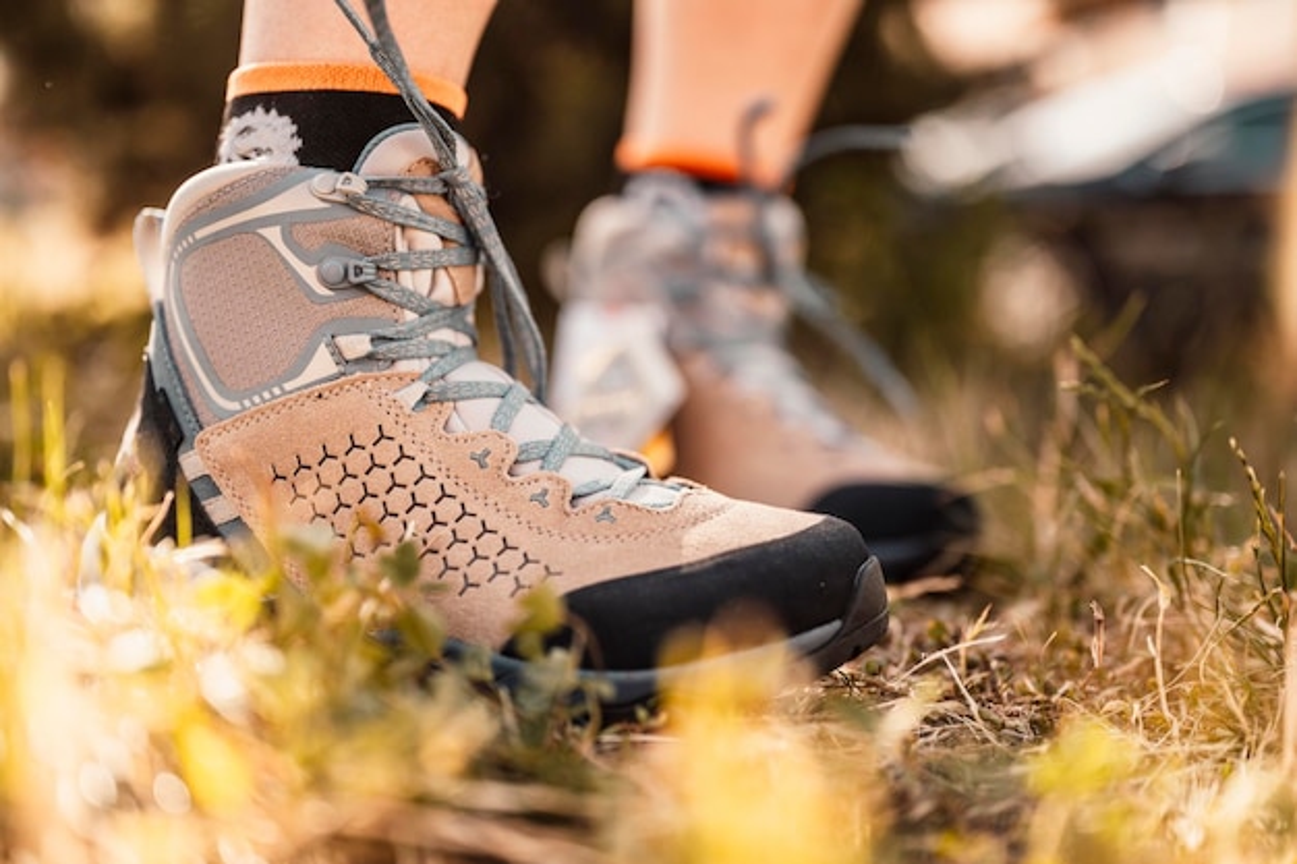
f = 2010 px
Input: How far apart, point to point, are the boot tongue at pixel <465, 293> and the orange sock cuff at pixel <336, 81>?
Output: 9.1cm
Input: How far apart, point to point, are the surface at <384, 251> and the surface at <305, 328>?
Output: 4.0cm
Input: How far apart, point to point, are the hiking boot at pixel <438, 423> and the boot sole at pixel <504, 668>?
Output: 9.8cm
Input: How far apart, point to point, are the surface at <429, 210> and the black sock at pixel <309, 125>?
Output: 5.3cm
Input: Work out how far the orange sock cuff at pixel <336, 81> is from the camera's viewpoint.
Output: 71.4cm
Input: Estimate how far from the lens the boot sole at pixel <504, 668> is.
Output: 66.1cm
